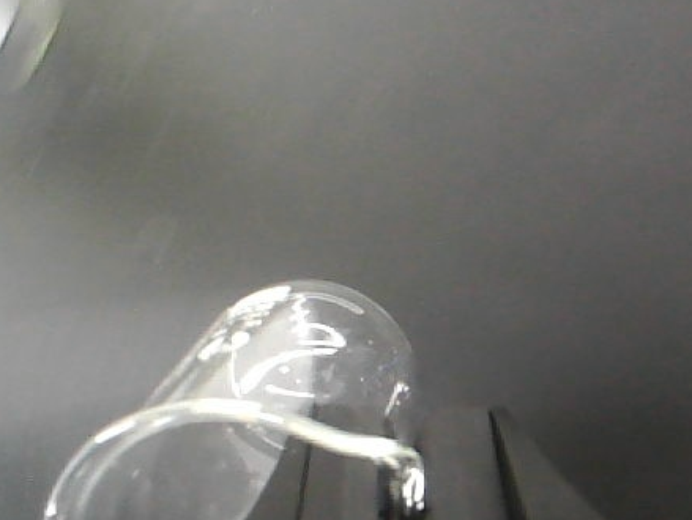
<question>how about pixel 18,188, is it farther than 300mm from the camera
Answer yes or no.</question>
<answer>Yes</answer>
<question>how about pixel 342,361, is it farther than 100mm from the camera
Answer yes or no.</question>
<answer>Yes</answer>
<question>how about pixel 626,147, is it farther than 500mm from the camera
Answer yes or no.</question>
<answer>No</answer>
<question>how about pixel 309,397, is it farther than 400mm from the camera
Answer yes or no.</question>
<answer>No</answer>
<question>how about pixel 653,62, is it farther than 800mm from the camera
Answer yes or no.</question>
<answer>No</answer>
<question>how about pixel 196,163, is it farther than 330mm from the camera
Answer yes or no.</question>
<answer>Yes</answer>
